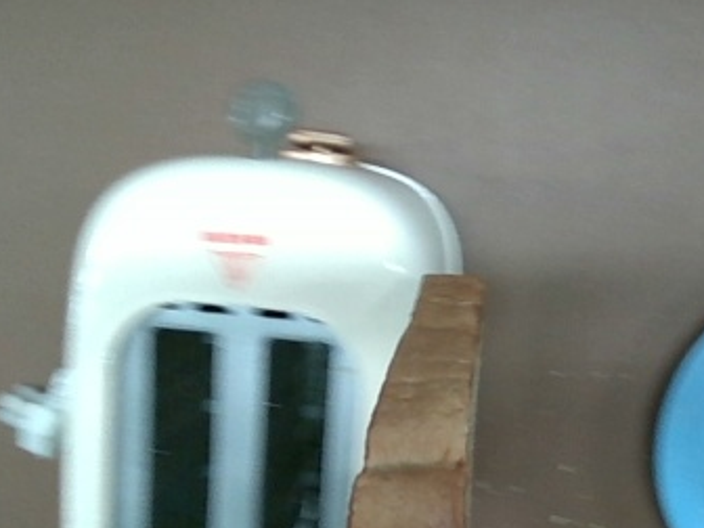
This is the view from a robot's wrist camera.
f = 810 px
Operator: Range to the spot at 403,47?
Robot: Looks like 42.6 centimetres.
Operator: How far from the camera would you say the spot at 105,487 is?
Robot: Estimated at 29.5 centimetres.
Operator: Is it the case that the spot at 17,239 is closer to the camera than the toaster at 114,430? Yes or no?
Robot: no
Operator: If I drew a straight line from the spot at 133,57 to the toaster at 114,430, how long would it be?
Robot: Close to 22.9 centimetres.
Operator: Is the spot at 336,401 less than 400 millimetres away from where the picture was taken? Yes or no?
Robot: yes
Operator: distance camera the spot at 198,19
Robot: Estimated at 44.1 centimetres.
